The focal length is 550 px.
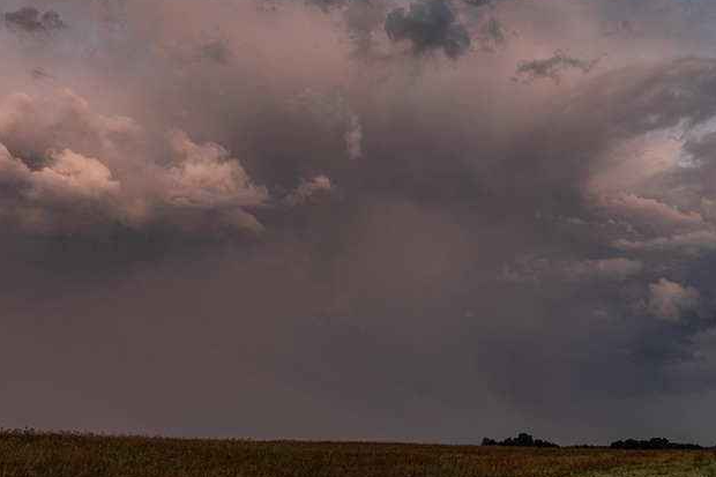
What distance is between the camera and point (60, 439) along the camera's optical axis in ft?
93.8

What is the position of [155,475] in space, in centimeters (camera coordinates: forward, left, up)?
(2048, 798, -931)

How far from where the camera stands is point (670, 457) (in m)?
63.3

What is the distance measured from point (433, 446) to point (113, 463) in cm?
5431

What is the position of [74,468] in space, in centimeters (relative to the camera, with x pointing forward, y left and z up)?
(2012, 1110, -902)

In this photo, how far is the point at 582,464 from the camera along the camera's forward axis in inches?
1608

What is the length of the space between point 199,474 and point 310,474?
5.48 m

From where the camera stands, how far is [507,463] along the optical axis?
122 ft

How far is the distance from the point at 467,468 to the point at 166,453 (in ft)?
55.9

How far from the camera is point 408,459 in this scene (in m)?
37.4

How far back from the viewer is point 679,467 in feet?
150

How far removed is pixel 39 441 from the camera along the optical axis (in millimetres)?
27045

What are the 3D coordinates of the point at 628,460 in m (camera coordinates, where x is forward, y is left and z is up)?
(53.31, -24.64, -20.78)

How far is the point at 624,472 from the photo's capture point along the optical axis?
3647 centimetres

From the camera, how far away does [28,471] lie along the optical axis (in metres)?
17.9
